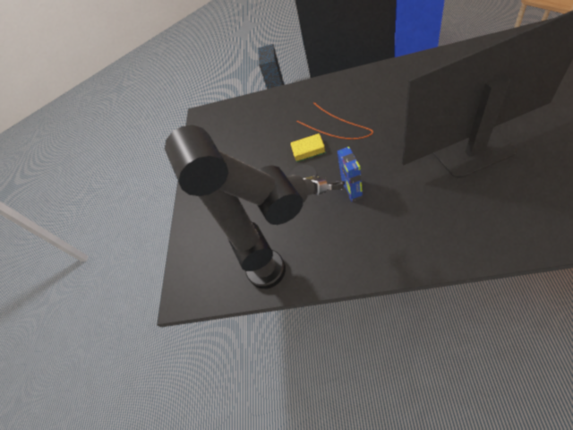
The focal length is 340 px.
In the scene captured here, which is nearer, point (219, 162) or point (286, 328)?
point (219, 162)

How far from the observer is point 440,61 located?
1.402 m

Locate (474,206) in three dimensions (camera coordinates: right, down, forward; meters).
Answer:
(0.568, -0.026, 1.023)

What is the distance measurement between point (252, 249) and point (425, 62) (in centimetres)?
113.2

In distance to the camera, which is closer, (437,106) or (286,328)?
(437,106)

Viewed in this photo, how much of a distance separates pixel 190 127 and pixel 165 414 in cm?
154.8

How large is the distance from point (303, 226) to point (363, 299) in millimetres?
773

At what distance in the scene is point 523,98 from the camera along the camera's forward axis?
100.6cm

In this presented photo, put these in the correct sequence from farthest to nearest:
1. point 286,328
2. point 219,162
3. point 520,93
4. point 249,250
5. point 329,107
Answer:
point 286,328 > point 329,107 > point 520,93 > point 249,250 > point 219,162

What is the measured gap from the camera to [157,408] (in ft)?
5.423

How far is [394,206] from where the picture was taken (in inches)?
42.75

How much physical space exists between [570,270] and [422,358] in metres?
0.806

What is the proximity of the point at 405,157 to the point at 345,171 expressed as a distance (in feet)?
0.616

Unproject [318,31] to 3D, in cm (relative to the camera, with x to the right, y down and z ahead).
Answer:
(20.0, -115.4, 213.8)

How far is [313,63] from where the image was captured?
2.313 m

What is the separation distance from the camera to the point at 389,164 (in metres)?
1.179

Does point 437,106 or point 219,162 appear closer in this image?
point 219,162

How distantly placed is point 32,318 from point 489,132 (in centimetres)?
260.6

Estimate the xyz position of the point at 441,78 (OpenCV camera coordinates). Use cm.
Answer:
(38.6, -33.9, 84.2)

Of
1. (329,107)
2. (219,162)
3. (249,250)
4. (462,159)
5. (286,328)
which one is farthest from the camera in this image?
(286,328)

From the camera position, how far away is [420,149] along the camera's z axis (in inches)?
40.70

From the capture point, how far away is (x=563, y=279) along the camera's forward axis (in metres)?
1.546

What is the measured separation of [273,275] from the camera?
3.327ft
